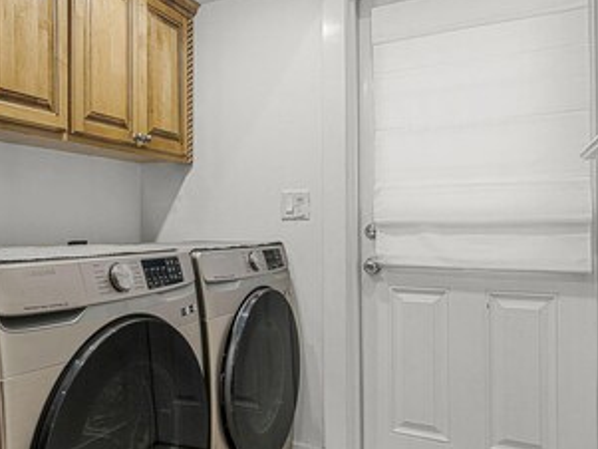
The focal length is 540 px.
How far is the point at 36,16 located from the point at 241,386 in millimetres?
1317

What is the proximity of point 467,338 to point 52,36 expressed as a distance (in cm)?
184

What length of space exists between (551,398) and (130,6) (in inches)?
82.4

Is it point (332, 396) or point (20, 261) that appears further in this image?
point (332, 396)

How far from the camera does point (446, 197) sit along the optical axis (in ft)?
7.23

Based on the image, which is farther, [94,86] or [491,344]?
[491,344]

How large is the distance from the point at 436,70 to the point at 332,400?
1344 millimetres

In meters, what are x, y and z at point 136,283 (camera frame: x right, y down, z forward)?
(-0.41, 0.14, 1.29)

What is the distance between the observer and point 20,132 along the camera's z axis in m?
1.55

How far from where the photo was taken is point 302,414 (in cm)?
228

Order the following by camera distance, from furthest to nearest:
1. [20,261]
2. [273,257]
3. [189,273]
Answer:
[273,257] > [189,273] > [20,261]

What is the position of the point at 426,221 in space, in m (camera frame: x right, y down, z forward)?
(0.46, -0.01, 2.23)

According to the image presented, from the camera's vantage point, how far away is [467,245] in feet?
7.13

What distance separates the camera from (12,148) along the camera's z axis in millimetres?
1834

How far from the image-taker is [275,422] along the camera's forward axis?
1979 mm

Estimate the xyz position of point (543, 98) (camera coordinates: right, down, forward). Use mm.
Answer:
(829, -445, 2107)

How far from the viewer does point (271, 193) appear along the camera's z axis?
2301 millimetres

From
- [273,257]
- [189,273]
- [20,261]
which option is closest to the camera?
[20,261]

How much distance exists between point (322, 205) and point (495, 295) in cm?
71

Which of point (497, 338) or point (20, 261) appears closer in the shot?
point (20, 261)

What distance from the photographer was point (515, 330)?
7.15 ft

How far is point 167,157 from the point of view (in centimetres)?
227

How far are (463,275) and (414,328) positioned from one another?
0.29 meters
